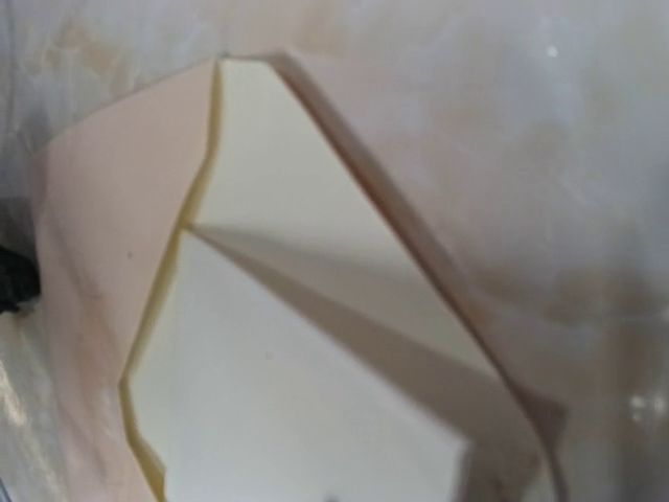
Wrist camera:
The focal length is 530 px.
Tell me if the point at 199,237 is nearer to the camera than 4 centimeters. No
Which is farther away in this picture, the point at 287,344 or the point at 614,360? The point at 287,344, it's more distant.
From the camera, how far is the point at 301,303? The point at 301,303 sits about 9.3 centimeters away.
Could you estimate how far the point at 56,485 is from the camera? Depth: 19.0 centimeters.
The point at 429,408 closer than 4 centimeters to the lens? No
